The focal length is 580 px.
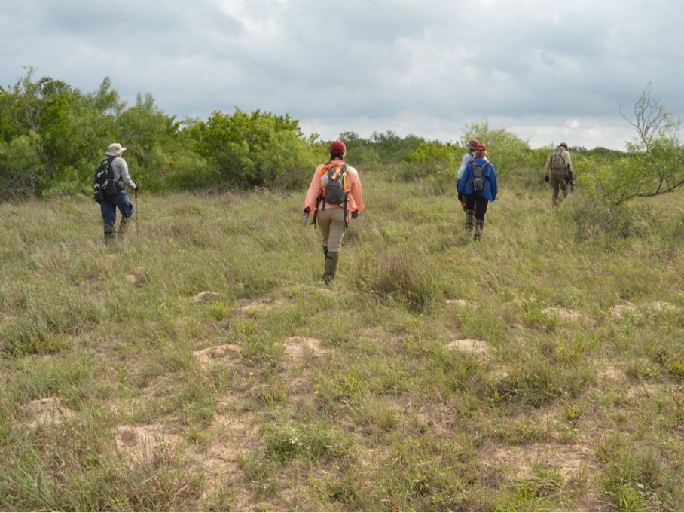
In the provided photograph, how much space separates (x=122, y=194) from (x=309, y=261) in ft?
12.2

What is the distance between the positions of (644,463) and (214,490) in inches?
94.9

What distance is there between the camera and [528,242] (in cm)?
859

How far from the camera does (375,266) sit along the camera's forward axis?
7.10 metres

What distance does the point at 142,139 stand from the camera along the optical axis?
766 inches

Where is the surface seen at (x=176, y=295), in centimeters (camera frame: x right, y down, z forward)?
(-186, 44, 654)

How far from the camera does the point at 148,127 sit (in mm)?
19273

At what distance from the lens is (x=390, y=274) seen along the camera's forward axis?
6.56 meters

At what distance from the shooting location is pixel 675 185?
10.7 m

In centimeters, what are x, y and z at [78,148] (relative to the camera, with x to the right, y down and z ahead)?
(-742, -306, 1641)

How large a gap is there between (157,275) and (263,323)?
2.12m

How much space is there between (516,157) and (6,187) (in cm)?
1447

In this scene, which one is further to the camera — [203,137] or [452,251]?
[203,137]

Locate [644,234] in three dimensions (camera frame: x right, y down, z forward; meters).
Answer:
(4.69, -0.34, 9.04)

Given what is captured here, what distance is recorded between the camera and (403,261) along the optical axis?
6724 mm

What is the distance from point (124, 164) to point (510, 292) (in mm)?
6590

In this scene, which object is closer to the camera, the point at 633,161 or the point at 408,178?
the point at 633,161

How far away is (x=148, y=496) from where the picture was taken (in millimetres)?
3087

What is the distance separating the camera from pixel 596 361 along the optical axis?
466 centimetres

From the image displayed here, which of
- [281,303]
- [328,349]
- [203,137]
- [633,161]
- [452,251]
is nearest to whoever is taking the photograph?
[328,349]

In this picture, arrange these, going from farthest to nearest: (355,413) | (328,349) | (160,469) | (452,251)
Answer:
(452,251)
(328,349)
(355,413)
(160,469)

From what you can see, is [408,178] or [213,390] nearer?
[213,390]

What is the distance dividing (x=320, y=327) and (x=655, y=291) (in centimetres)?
375
